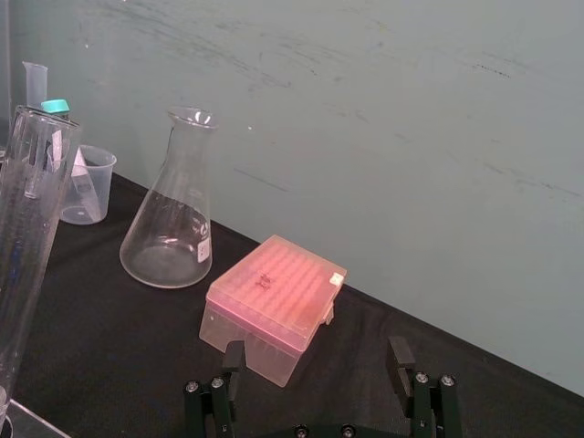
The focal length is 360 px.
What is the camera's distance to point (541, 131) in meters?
0.514

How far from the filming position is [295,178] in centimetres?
66.8

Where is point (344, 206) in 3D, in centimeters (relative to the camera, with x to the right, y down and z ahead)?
(8.8, -3.3, 65.2)

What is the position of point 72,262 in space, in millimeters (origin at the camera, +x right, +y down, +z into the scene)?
(-195, 33, 312)

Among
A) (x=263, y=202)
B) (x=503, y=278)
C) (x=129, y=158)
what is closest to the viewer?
(x=503, y=278)

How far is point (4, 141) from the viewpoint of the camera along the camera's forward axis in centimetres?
40.5

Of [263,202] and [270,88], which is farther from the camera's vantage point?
[263,202]

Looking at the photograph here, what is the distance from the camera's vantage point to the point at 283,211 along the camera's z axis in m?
0.697

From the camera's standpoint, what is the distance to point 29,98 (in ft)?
1.119

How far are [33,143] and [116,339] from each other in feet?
0.638

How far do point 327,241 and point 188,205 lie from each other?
1.353 ft

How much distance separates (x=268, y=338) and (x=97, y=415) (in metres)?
0.112

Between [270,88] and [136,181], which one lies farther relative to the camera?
[136,181]

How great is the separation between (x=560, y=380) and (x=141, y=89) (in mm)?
944

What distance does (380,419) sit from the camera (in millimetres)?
274

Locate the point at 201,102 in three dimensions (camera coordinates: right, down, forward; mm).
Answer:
(-180, -233, 685)

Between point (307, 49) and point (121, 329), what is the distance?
20.09 inches

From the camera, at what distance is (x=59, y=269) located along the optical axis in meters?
0.300

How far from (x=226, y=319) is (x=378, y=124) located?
0.442 meters

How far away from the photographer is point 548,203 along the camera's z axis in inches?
21.21

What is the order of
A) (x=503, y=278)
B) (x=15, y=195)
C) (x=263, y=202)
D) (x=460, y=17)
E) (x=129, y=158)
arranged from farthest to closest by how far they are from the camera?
(x=129, y=158), (x=263, y=202), (x=503, y=278), (x=460, y=17), (x=15, y=195)

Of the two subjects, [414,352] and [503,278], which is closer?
[414,352]

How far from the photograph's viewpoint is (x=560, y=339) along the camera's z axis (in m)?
0.594
